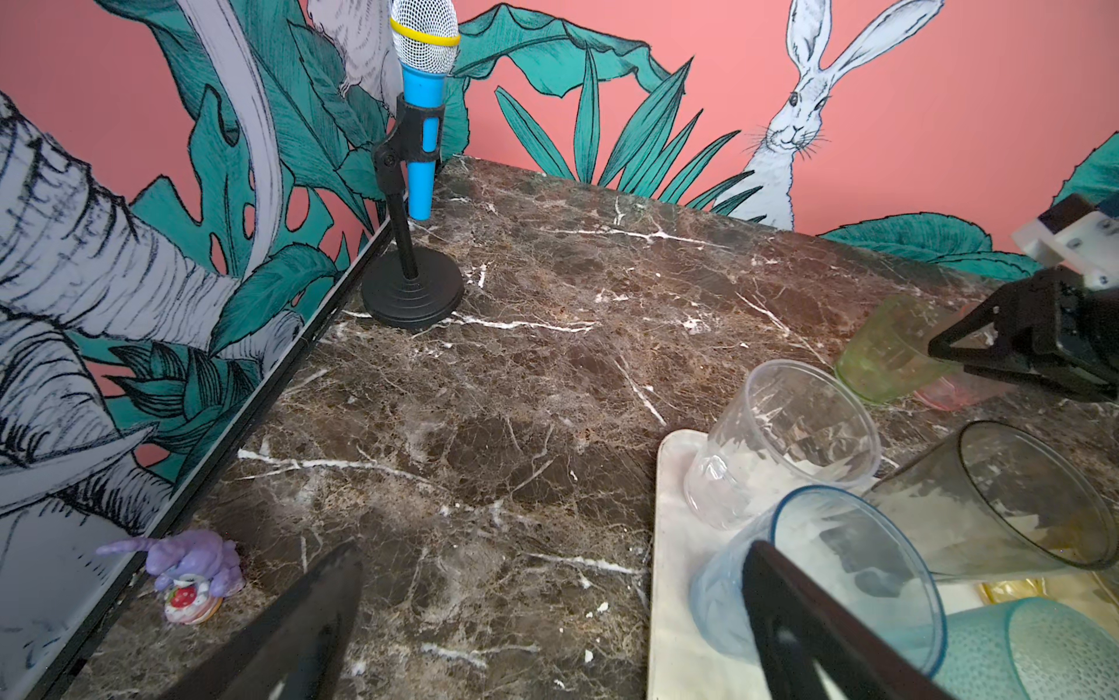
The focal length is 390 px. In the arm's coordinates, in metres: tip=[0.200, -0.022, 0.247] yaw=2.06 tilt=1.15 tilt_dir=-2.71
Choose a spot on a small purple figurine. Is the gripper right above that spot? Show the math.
Small purple figurine: at (192, 560)
Going straight down, the gripper lands at: (503, 643)
Error right in the picture ≈ -0.197 m
Error up in the picture ≈ 0.038 m
Picture right, in the arm's axes = (cos(yaw), sin(yaw)) = (cos(2.06), sin(2.06)) = (-0.470, 0.883)
Picture up, in the arm's axes = (-sin(yaw), cos(yaw)) = (-0.883, -0.470)
Move = error right × picture right + error up × picture up = -0.197 × (-0.470, 0.883) + 0.038 × (-0.883, -0.470) = (0.059, -0.192) m
New position = tip + move = (0.200, -0.022) + (0.059, -0.192) = (0.259, -0.214) m
Distance to move = √(0.059² + (-0.192)²) = 0.201 m
Lined up (within 0.02 m)? 0.201 ≥ 0.02, so no
